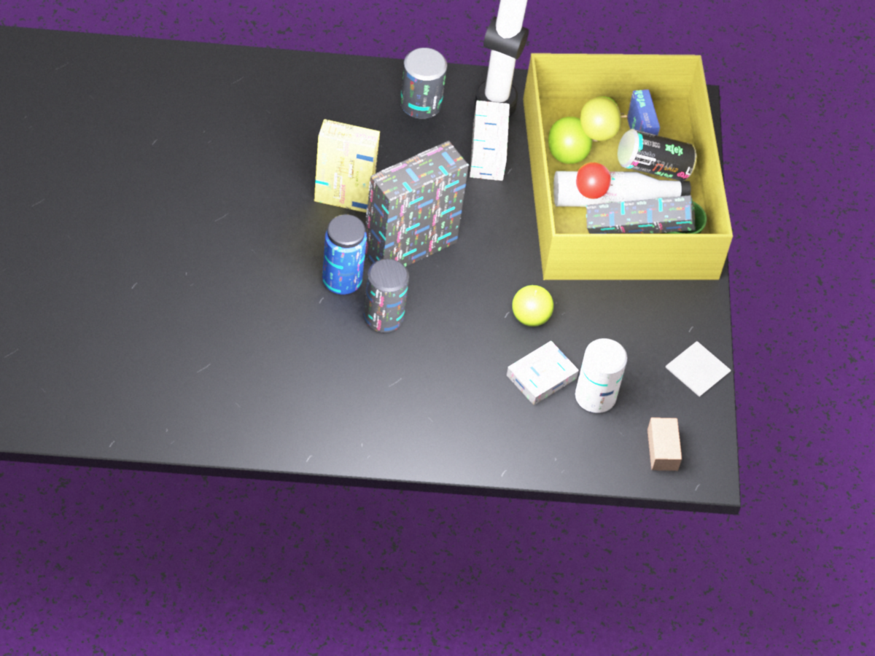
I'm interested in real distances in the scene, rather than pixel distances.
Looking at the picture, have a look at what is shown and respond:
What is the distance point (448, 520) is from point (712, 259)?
32.20 inches

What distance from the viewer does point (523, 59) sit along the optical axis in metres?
4.920

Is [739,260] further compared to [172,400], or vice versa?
[739,260]

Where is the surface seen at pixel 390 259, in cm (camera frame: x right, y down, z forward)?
(-7.6, -11.0, 358.7)

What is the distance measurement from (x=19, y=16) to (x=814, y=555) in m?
2.069

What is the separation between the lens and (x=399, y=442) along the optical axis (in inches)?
139.08

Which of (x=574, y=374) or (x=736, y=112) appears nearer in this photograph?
(x=574, y=374)

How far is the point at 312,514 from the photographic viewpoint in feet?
13.803

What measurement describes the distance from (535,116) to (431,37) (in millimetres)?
1155

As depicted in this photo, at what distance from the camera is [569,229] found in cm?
380.7

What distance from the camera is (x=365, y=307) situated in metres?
3.631

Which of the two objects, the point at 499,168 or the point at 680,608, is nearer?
the point at 499,168

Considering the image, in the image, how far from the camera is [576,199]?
12.458ft

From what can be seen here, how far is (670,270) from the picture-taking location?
3.744 meters

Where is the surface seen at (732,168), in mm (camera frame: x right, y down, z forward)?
(634, -342, 4789)

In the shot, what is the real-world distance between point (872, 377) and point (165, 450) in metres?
1.654

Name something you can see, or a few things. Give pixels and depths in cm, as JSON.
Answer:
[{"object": "bottle", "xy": [619, 190], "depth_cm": 379.8}, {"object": "can", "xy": [386, 295], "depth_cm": 356.4}]

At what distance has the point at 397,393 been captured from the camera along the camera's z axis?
3586 mm
